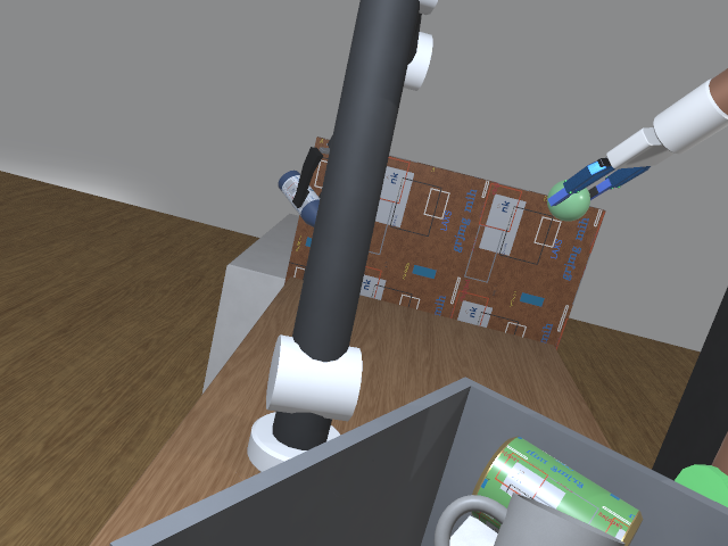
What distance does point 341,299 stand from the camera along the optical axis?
746 mm

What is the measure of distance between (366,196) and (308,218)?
0.450 metres

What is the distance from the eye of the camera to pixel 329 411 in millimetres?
755

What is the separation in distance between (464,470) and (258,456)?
270 millimetres

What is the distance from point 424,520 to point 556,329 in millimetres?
970

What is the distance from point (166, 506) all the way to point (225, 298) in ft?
3.632

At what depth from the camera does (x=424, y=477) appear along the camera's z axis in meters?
0.591

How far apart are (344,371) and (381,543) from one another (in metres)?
0.228

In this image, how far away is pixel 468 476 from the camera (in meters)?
0.613

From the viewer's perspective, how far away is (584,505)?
0.466 m

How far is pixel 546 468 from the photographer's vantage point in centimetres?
49.1

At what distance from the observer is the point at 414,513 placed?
60.3 centimetres

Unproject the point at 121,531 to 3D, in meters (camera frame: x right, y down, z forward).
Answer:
(-0.235, 0.251, 0.625)

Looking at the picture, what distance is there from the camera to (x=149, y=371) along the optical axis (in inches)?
102.90

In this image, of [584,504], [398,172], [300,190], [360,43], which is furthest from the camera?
[398,172]

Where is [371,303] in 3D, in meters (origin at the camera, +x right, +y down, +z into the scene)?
(0.017, 0.070, 1.494)

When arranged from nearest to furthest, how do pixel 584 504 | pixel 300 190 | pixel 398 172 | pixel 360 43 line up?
pixel 584 504 < pixel 360 43 < pixel 300 190 < pixel 398 172

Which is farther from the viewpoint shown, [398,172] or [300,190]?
[398,172]

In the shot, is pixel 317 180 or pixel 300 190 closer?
pixel 300 190

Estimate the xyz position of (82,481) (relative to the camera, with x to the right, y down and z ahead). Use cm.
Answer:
(-82.6, 61.2, 189.4)

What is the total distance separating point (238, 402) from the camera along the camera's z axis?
91.6 cm

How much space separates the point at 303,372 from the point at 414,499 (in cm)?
21.0
